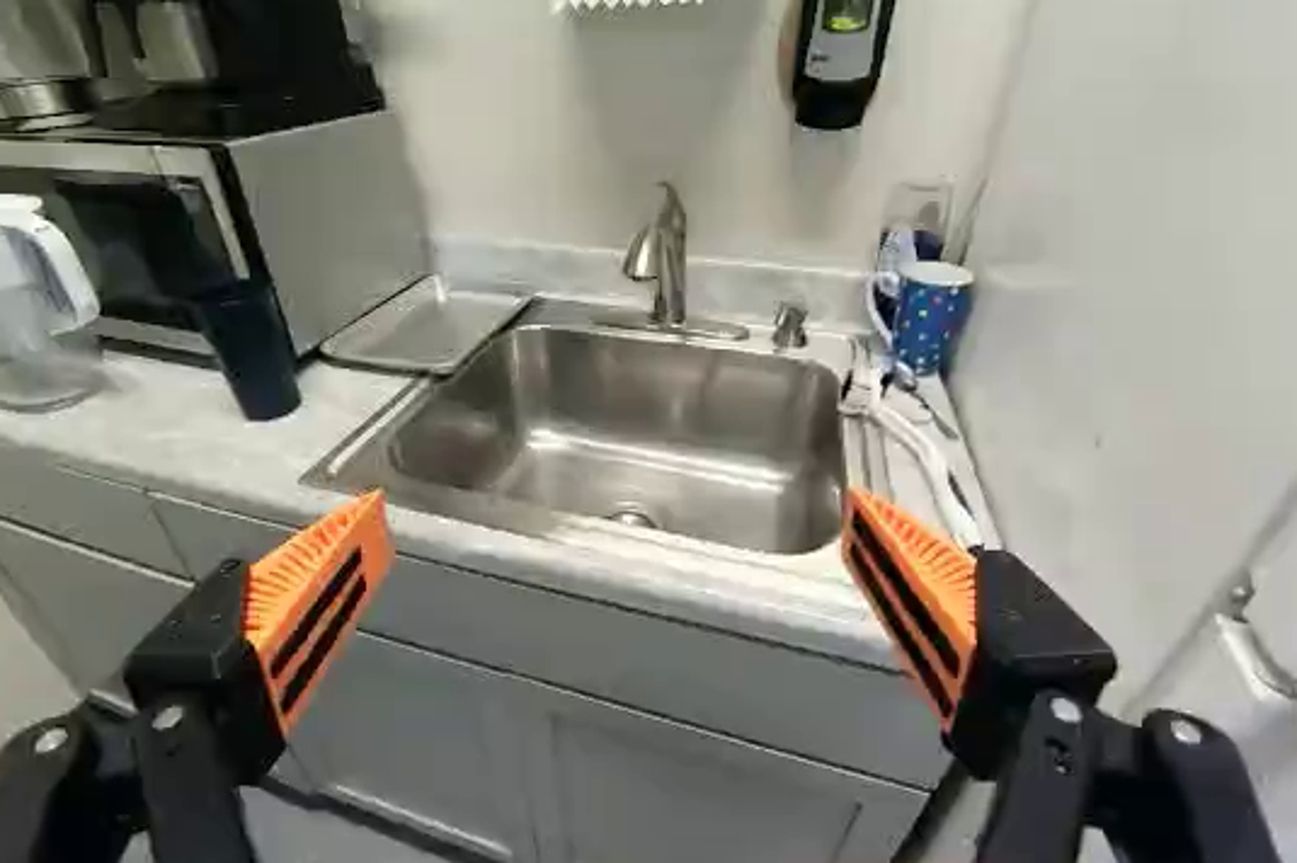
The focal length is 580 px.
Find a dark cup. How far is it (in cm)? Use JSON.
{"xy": [246, 347], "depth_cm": 70.8}
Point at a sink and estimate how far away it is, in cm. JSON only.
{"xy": [626, 430], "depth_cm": 95.8}
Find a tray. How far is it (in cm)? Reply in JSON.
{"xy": [423, 326], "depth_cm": 93.8}
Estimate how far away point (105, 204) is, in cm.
76.7
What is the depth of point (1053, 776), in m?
0.093
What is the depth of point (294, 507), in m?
0.620
